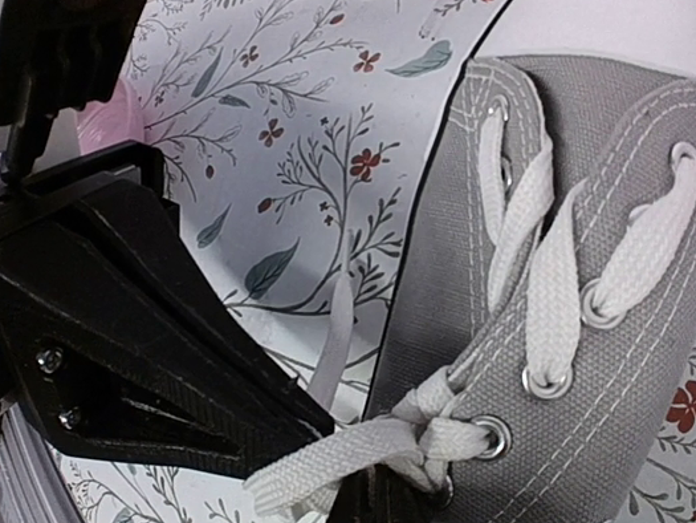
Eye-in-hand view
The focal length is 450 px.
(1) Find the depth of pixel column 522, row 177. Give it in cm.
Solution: approximately 8.7 cm
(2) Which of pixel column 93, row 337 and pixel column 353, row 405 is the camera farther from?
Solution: pixel column 353, row 405
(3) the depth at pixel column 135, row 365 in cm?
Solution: approximately 8.0 cm
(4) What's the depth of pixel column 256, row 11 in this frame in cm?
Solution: approximately 23.8 cm
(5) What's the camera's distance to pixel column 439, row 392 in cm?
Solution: approximately 8.4 cm
